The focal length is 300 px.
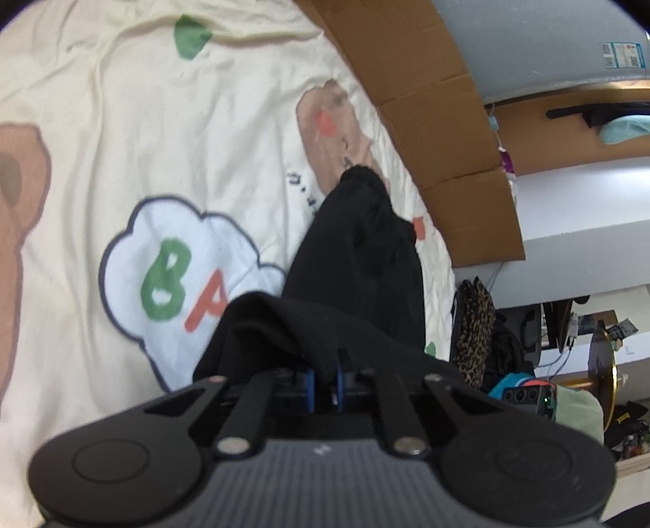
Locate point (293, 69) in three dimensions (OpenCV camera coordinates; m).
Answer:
(-0.032, -0.248, 0.275)

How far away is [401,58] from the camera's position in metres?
0.45

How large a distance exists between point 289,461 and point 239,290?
0.15 m

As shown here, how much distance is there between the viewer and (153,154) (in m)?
0.15

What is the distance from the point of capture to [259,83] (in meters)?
0.23

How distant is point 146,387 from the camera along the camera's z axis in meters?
0.13

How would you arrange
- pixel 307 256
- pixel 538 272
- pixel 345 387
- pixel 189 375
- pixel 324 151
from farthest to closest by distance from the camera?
pixel 538 272 → pixel 324 151 → pixel 307 256 → pixel 189 375 → pixel 345 387

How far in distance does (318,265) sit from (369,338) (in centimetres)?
8.0

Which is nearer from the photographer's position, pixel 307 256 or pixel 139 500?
pixel 139 500

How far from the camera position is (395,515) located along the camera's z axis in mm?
38

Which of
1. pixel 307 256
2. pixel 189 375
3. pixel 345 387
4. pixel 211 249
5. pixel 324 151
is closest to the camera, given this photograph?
pixel 345 387

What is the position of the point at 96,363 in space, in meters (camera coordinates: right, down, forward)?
(-0.106, 0.035, 0.109)

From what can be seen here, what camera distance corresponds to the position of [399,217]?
34.2cm

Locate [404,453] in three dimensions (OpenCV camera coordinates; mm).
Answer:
(18, 35, 55)

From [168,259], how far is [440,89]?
0.58m

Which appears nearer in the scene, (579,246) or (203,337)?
(203,337)

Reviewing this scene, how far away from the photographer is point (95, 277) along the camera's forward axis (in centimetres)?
11.7

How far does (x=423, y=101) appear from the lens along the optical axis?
0.49m

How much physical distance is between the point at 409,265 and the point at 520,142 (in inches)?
27.90

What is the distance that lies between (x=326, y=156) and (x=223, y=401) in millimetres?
291

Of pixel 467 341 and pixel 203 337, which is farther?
pixel 467 341

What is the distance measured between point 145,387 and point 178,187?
0.12m

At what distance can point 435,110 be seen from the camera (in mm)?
493
